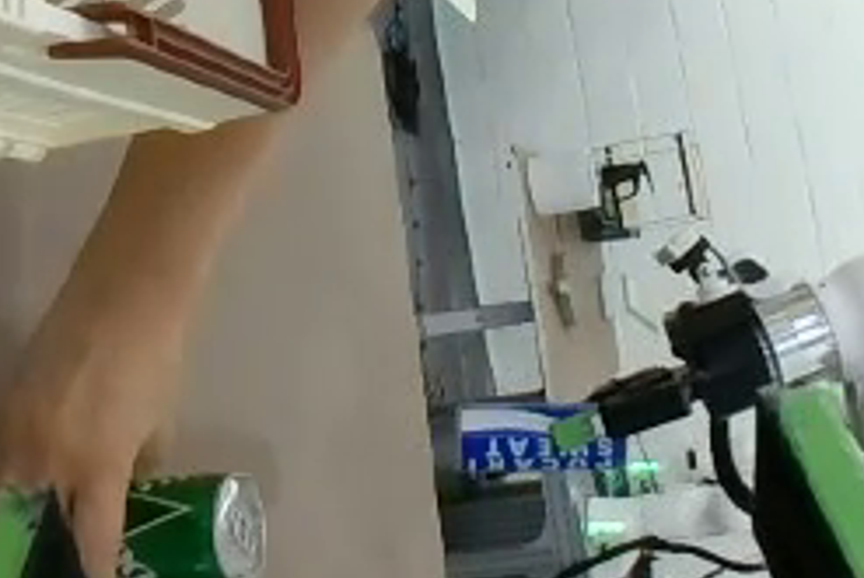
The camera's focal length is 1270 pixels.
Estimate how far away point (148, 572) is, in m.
0.539
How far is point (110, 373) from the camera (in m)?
0.536
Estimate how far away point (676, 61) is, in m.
4.464
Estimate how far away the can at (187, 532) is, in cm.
57.5
